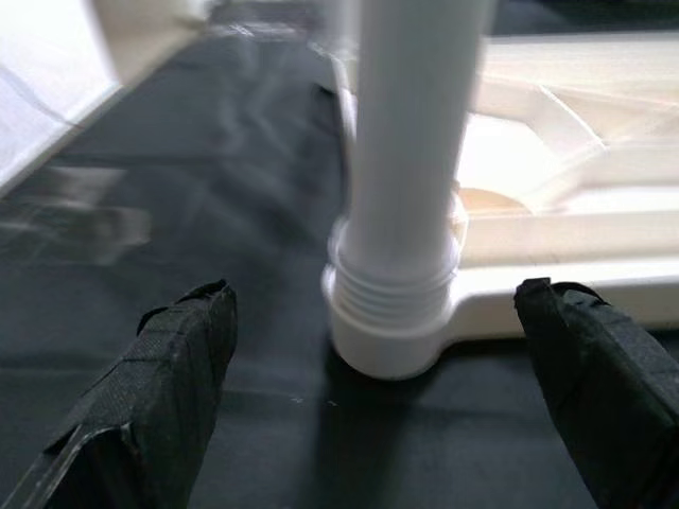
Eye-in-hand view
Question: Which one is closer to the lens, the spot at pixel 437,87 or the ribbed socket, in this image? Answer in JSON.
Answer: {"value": "spot at pixel 437,87"}

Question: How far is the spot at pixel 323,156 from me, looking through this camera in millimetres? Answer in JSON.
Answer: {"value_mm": 309}

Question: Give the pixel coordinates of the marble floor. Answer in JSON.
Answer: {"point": null}

